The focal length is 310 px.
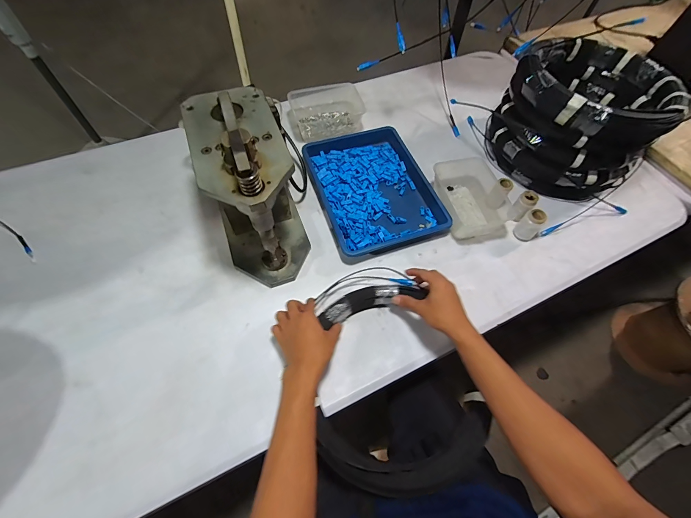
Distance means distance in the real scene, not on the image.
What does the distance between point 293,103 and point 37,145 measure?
1720mm

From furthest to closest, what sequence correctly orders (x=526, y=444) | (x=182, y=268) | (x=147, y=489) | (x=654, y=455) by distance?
(x=654, y=455) > (x=182, y=268) > (x=147, y=489) > (x=526, y=444)

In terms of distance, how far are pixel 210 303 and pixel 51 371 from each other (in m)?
0.253

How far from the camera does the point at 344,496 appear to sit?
0.430 meters

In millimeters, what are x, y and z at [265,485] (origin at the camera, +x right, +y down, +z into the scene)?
(-87, 246, 337)

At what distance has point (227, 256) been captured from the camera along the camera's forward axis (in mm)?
606

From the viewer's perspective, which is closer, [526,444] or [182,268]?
[526,444]

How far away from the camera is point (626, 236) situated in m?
0.679

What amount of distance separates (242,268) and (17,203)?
1.669ft

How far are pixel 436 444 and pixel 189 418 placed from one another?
1.275ft

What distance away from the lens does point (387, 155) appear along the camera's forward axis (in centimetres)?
74.9

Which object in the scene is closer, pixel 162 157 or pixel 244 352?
pixel 244 352

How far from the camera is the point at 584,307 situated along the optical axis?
1.344m

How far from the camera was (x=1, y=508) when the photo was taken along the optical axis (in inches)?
15.90

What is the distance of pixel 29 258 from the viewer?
23.05 inches

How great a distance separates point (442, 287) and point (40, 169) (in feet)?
3.091

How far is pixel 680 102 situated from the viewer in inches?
23.07

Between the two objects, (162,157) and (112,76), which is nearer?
(162,157)

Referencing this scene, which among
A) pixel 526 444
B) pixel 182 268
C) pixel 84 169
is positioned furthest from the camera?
pixel 84 169

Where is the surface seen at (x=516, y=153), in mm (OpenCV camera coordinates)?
(379, -235, 688)

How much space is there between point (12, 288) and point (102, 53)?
2244mm

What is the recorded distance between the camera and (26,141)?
1.600 m

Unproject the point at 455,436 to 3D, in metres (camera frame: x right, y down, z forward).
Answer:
(0.175, 0.281, 0.491)
